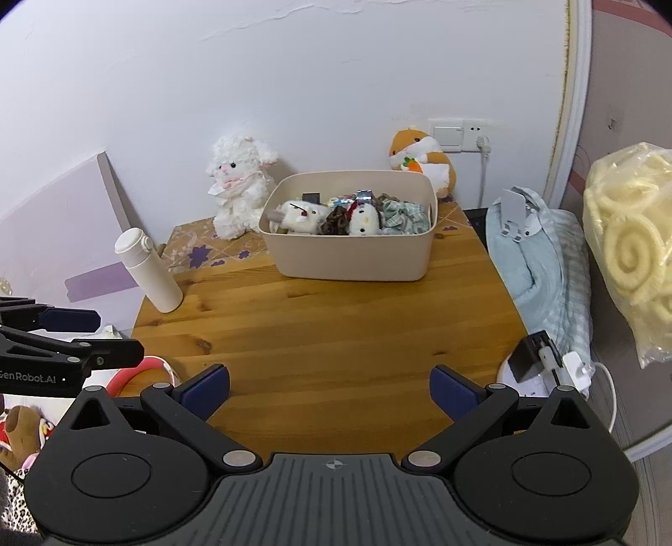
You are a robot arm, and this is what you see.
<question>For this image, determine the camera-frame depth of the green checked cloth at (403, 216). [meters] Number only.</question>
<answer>0.510</answer>
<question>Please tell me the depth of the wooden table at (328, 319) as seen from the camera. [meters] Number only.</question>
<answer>0.532</answer>
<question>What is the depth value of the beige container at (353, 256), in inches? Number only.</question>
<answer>20.1</answer>
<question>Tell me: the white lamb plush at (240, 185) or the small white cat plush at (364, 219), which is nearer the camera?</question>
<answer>small white cat plush</answer>
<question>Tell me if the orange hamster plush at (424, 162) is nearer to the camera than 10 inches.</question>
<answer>No.</answer>
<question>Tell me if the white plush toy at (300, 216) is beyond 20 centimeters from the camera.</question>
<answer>Yes.</answer>
